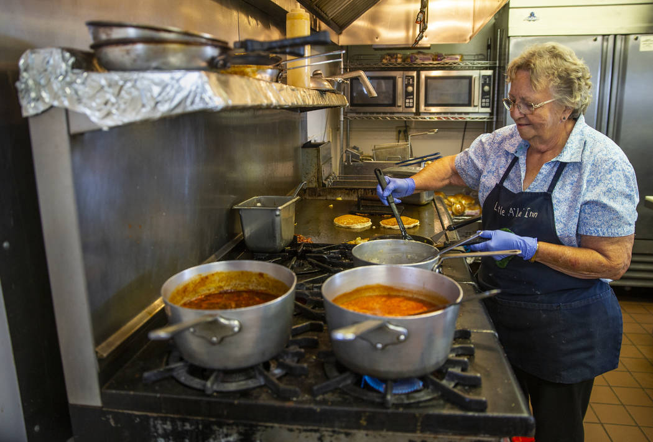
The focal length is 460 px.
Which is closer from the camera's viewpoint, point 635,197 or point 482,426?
point 482,426

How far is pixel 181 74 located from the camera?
2.90 feet

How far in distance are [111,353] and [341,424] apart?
59 centimetres

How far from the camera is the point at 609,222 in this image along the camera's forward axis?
5.24 feet

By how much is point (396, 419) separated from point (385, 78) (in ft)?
14.3

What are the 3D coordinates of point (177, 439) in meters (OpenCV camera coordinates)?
(-0.36, 0.52, 1.11)

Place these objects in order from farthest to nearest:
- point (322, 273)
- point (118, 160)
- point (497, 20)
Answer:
point (497, 20) → point (322, 273) → point (118, 160)

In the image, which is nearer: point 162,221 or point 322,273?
point 162,221

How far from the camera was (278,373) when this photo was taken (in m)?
1.12

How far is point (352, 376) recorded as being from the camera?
1100 millimetres

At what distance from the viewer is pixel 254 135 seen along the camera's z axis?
2.36m

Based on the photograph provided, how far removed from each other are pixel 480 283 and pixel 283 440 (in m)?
1.32

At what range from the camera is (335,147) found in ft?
19.4

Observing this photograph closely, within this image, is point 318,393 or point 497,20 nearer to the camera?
point 318,393

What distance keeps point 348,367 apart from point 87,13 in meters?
1.09

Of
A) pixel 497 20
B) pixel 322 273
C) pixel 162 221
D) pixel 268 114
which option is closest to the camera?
pixel 162 221

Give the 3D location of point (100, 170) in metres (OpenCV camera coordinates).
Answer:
(-0.55, -0.12, 1.13)

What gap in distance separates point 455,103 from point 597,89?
1296 millimetres

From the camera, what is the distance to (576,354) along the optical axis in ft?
5.85

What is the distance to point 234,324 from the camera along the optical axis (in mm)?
1011

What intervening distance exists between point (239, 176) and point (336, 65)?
145 inches

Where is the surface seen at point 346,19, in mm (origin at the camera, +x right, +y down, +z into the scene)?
(165, -1693, 3869)

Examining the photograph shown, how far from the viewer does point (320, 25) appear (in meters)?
3.43
